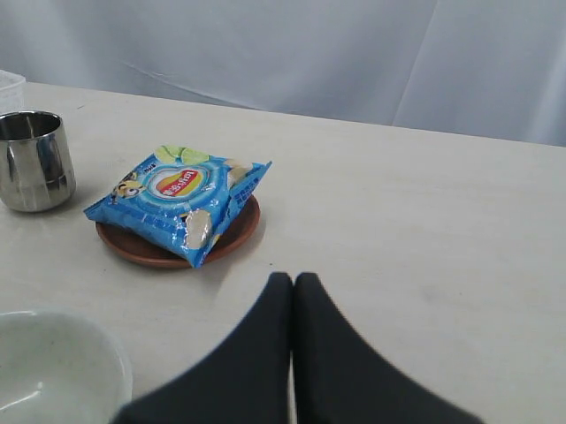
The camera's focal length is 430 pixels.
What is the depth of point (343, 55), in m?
0.846
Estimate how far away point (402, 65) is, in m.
0.847
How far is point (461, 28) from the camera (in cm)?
80.2
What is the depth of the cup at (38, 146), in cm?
44.3
